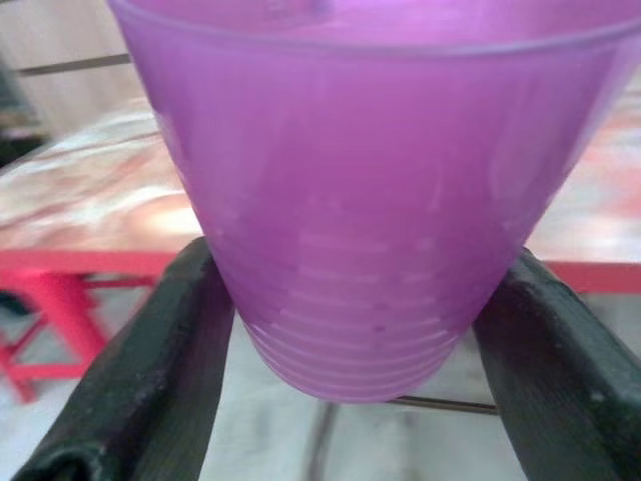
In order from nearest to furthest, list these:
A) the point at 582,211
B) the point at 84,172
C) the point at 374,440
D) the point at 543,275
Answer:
the point at 543,275 < the point at 582,211 < the point at 84,172 < the point at 374,440

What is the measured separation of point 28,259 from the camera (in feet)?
0.905

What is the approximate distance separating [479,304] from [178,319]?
53 millimetres

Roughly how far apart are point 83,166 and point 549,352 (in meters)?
0.430

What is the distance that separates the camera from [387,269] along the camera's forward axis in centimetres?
5.9

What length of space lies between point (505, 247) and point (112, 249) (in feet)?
0.823

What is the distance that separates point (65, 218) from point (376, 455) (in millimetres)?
736

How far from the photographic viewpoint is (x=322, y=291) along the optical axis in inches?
2.49

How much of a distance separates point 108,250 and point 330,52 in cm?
25.2

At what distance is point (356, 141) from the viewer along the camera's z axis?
2.08 inches

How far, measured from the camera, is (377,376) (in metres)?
0.083

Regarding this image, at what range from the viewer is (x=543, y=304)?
0.066 meters

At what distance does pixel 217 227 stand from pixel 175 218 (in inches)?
8.94

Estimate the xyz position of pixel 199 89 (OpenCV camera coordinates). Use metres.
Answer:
(-0.017, -0.019, 0.055)

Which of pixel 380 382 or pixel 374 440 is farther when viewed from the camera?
pixel 374 440

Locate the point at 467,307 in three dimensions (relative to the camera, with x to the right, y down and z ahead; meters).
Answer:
(0.025, 0.013, 0.073)

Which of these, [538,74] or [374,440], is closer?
[538,74]

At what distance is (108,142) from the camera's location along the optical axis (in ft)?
1.454

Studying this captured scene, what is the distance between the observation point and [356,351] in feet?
0.246

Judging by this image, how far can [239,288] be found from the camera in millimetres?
74

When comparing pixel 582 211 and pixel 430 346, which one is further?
pixel 582 211

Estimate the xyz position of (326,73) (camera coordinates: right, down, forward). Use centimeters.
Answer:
(0.0, -1.9, 4.8)

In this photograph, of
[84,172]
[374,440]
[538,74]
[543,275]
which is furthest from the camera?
[374,440]
